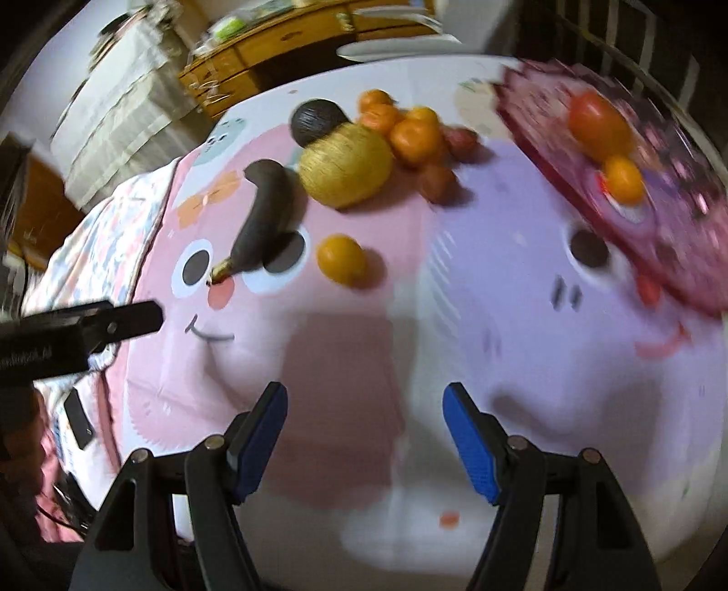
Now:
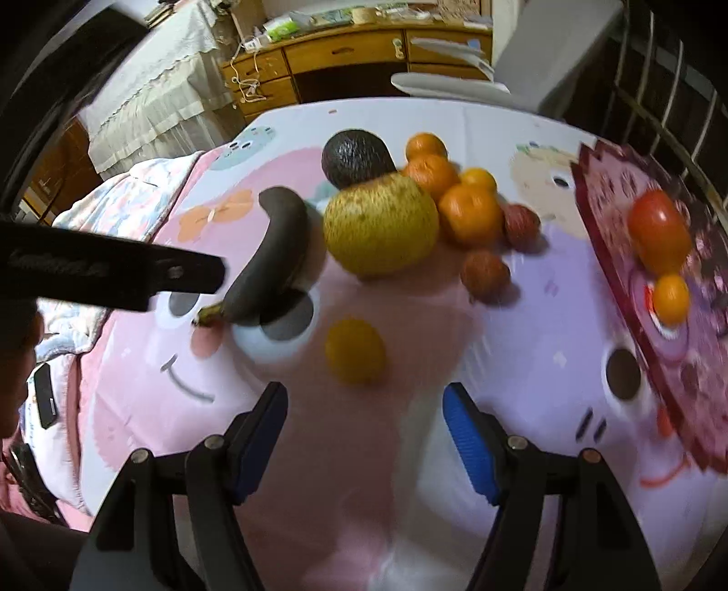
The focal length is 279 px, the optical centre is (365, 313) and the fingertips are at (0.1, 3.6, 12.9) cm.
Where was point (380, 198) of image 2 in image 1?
[337, 142]
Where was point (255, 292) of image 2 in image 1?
[254, 243]
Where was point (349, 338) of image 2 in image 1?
[334, 251]
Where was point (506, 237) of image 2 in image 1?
[452, 154]
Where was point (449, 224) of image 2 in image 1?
[400, 152]
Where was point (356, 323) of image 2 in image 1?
[339, 239]
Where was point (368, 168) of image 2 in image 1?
[328, 126]
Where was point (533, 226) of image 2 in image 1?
[475, 141]
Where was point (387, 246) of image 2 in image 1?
[352, 177]
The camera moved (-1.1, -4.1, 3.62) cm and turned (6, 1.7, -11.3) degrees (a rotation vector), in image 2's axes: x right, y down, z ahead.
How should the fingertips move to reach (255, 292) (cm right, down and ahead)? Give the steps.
Match in image 1: (254, 243)
Lens distortion: too large to triangulate
Depth ≈ 17.6 cm
Right of the camera ≈ -7.4 cm
Down from the camera ≈ -1.4 cm
Offset = (right, down, depth) - fingertips = (-7.4, -1.4, 17.6) - (0.1, 3.6, 12.9) = (-7.5, -5.0, 4.7) cm
If I closed now, would that point be between the fingertips? no
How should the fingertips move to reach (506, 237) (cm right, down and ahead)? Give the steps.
Match in image 1: (452, 154)
Lens distortion: too large to triangulate
Depth ≈ 17.3 cm
Right of the camera ≈ 9.9 cm
Down from the camera ≈ -5.3 cm
Offset = (right, down, depth) - fingertips = (9.9, -5.3, 17.3) - (0.1, 3.6, 12.9) = (9.8, -8.9, 4.4) cm
If I closed now, would that point be between the fingertips? no
